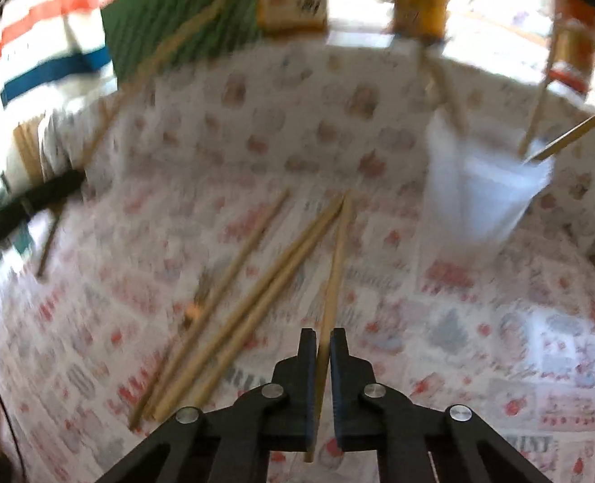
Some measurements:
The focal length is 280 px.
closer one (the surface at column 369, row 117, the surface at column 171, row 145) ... The surface at column 369, row 117
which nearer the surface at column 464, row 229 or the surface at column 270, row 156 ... The surface at column 464, row 229
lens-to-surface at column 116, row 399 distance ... 0.138 m
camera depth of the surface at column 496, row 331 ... 0.149 m
